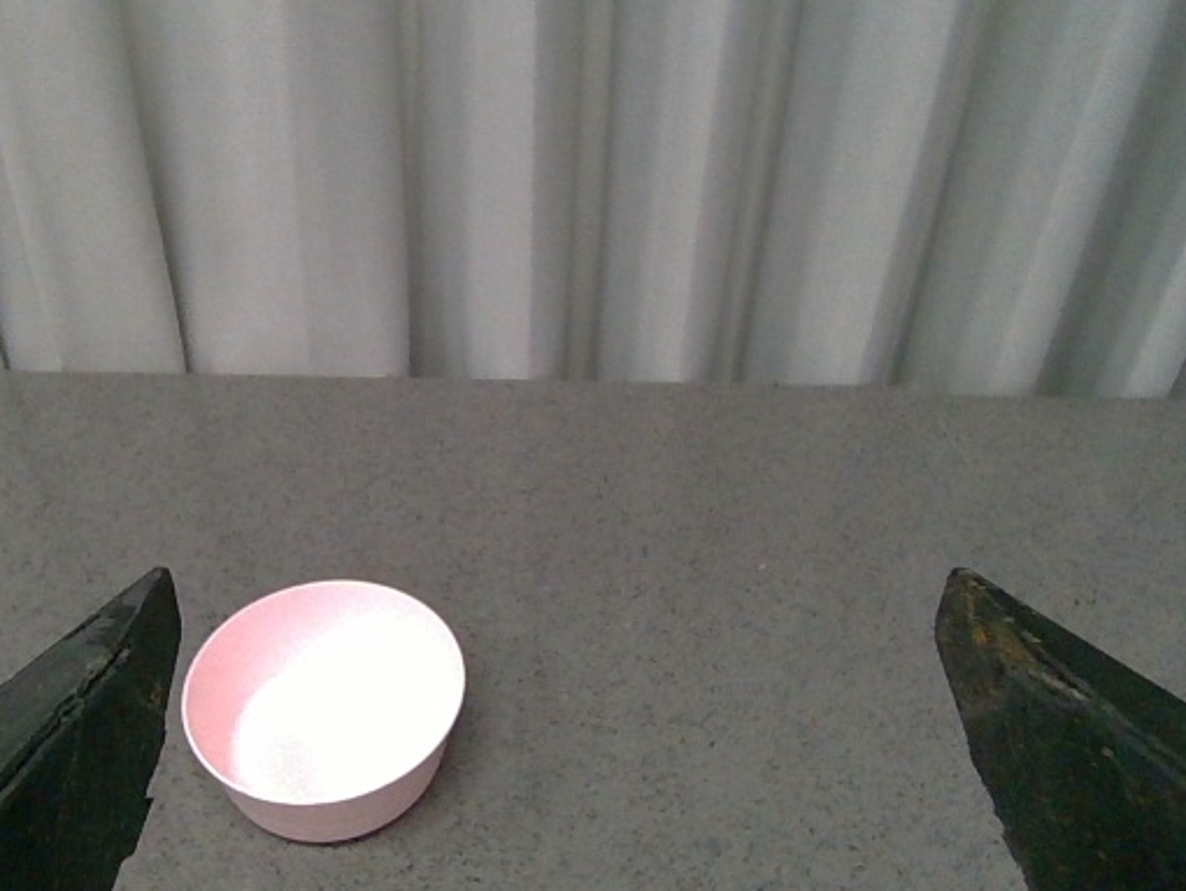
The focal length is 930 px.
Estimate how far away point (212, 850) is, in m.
0.386
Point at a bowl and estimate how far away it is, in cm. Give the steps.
Position in the image: (326, 692)
Endpoints: (231, 799), (424, 607)
Size in the image = sqrt((424 - 231)**2 + (799 - 607)**2) = 272 px
Physical size ~ 12.3 cm
Distance = focal length * physical size / size in the image = 930 * 12.3 / 272 = 42.1 cm
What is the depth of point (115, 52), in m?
0.599
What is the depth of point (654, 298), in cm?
70.7
